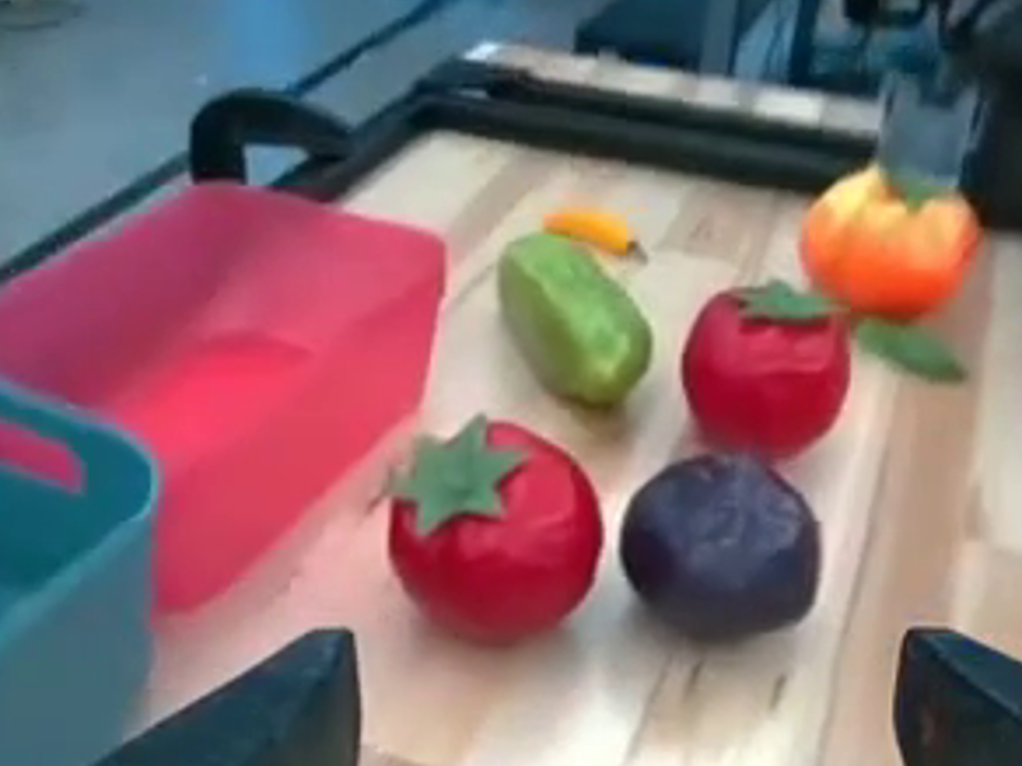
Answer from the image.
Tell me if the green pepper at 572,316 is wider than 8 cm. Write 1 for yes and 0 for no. 0
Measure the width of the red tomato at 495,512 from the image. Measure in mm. I'd put it at 65 mm.
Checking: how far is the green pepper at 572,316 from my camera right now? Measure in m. It's roughly 0.465 m from the lens.
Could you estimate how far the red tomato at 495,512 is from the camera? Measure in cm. I'd say 33.0 cm.
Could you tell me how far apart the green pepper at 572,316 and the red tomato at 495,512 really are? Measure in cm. It comes to 15.9 cm.
